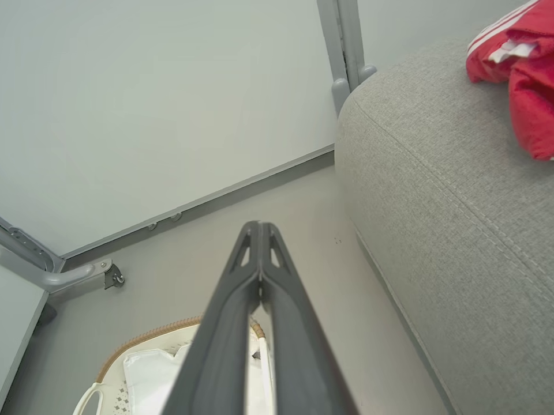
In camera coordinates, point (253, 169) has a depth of 29.7 in.
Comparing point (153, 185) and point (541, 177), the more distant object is point (153, 185).
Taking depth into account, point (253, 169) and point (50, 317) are 28.4 in apart.
